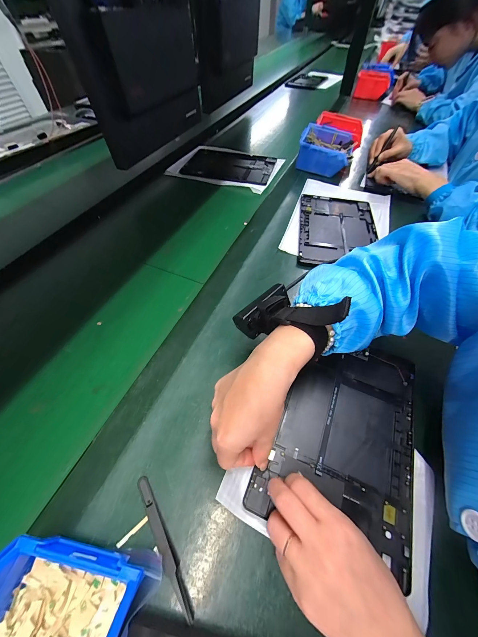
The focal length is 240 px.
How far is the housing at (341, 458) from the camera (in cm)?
28.5
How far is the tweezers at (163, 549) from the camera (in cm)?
22.2
